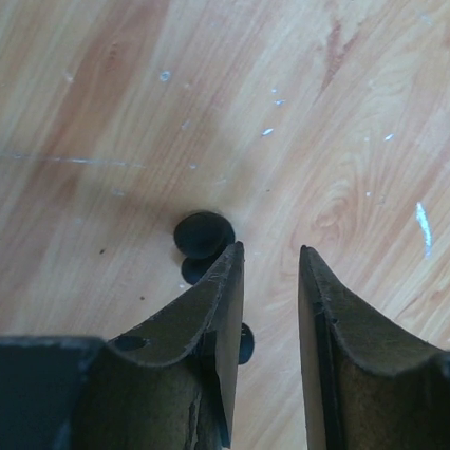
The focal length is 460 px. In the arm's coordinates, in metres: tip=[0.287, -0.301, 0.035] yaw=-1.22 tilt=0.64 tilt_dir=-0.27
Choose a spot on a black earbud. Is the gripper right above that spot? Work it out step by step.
Black earbud: at (203, 233)
Spot straight below the gripper: (243, 223)
Gap right in the image: about -0.018 m
Gap up in the image: about 0.001 m
Image right, in the arm's axes = (cos(yaw), sin(yaw)) = (cos(-1.22), sin(-1.22)) = (0.344, -0.939)
Image up, in the arm's axes = (-sin(yaw), cos(yaw)) = (0.939, 0.344)
Move = gap right * image right + gap up * image up = -0.018 * (0.344, -0.939) + 0.001 * (0.939, 0.344) = (-0.005, 0.017) m
Target = tip + move = (0.287, -0.301) + (-0.005, 0.017) = (0.282, -0.284) m
Length of the move = sqrt((-0.005)^2 + 0.017^2) = 0.018 m
Lined up (within 0.02 m)? 0.018 < 0.02, so yes
